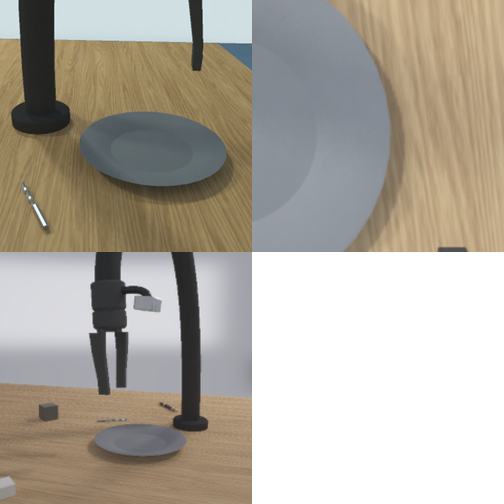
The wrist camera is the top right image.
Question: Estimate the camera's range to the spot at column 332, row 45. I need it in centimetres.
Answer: 26.0 cm.

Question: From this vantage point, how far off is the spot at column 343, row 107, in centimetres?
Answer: 26.7 cm.

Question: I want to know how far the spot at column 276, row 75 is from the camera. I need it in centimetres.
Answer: 27.0 cm.

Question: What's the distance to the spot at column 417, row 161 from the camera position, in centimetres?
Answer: 28.3 cm.

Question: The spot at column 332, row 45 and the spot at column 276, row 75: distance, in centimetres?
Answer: 3.9 cm.

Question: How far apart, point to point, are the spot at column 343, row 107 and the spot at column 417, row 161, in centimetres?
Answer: 5.6 cm.

